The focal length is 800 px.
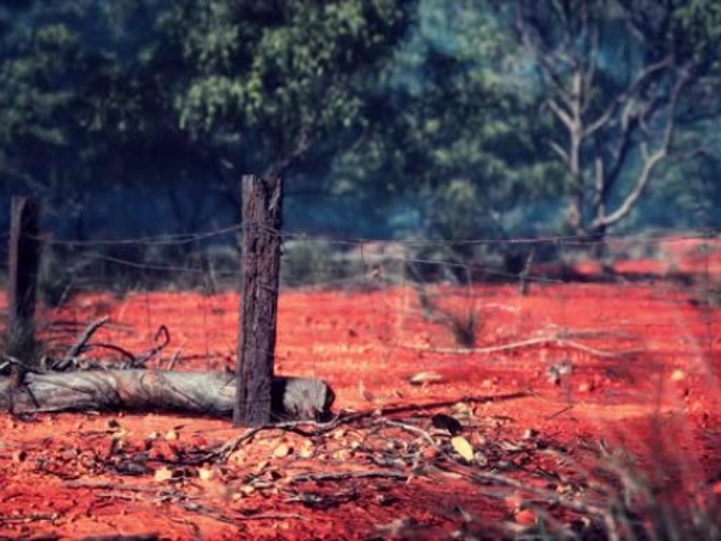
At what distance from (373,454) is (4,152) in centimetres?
2068

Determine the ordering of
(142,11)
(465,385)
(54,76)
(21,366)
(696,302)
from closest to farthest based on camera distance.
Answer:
(21,366)
(465,385)
(696,302)
(54,76)
(142,11)

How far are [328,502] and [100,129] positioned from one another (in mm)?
15495

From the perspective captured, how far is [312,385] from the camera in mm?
5398

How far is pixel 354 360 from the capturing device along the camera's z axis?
27.6 ft

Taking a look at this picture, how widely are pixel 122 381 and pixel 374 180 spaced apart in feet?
59.9

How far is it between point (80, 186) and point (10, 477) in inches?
756

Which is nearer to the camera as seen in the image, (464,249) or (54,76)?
(464,249)

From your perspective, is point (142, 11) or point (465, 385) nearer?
point (465, 385)

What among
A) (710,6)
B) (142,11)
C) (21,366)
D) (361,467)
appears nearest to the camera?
(361,467)

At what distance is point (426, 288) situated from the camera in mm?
12179

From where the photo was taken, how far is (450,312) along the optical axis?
10.1 m

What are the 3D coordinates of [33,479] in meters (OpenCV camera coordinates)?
(-1.76, 1.13, 4.33)

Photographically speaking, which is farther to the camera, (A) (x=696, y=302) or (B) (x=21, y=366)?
(A) (x=696, y=302)

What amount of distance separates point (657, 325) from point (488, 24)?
14914mm

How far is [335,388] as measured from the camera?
22.4ft

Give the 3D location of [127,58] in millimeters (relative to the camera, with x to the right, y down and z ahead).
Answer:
(-8557, -7791, 29451)

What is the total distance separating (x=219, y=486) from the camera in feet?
13.8

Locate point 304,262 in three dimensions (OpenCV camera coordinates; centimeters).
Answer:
(-124, -19, 1756)

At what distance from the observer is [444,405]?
6.12m

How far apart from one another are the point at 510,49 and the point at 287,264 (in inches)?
397

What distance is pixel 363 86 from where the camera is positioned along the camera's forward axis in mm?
18037

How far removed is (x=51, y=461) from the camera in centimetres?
462
